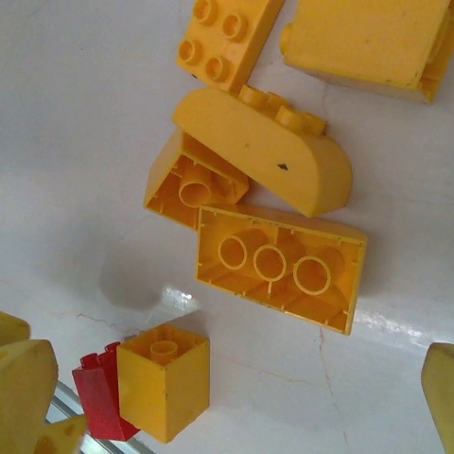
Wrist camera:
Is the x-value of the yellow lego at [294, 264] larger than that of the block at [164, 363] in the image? yes
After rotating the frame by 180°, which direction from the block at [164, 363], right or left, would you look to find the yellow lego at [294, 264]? left
